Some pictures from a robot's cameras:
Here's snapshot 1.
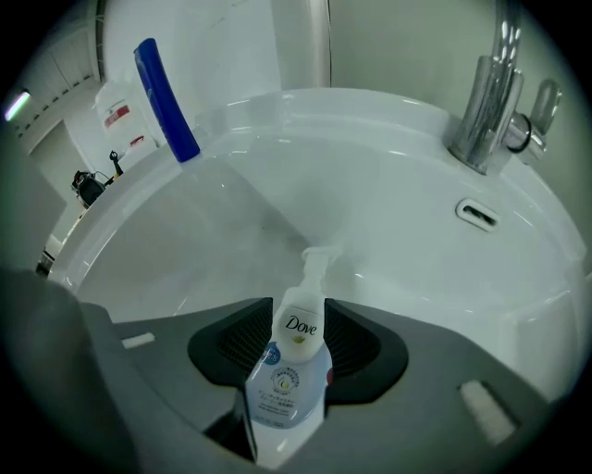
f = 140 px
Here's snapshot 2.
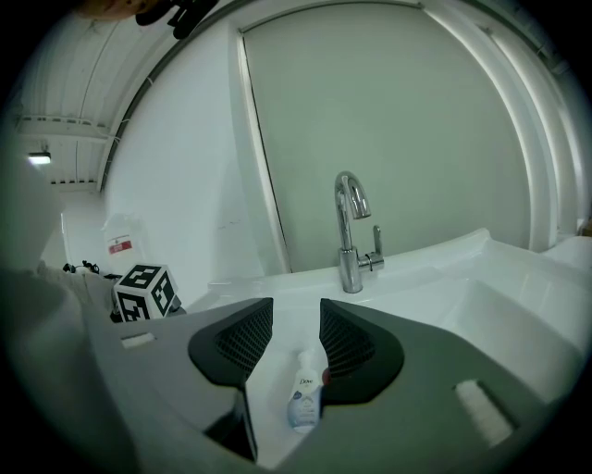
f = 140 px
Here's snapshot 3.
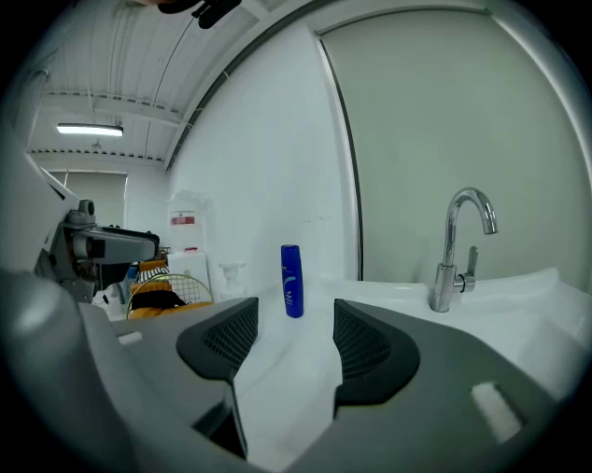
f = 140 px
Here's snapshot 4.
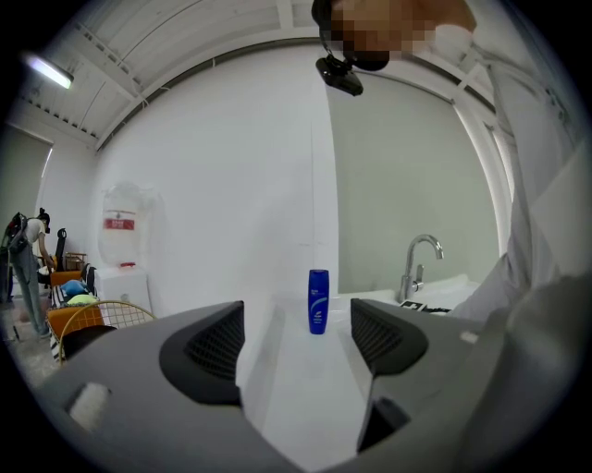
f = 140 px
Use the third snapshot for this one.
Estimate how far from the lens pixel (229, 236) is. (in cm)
About 76.7 cm.
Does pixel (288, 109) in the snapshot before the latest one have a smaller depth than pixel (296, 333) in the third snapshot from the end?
No.
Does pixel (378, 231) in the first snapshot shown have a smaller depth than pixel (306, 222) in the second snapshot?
Yes.
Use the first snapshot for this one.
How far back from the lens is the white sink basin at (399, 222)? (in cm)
About 11.1 cm.
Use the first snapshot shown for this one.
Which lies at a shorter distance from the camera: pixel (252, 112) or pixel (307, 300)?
Pixel (307, 300).
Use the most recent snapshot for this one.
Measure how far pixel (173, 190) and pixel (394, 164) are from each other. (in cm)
About 122.4 cm.
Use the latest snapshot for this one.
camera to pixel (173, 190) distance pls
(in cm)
About 57.0 cm.
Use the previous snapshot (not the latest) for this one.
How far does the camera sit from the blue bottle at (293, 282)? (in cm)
About 31.3 cm.
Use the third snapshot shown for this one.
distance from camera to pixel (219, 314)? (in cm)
About 6.4 cm.
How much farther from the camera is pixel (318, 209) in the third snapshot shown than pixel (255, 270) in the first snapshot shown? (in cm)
27.8 cm.
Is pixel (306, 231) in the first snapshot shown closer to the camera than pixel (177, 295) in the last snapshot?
Yes.
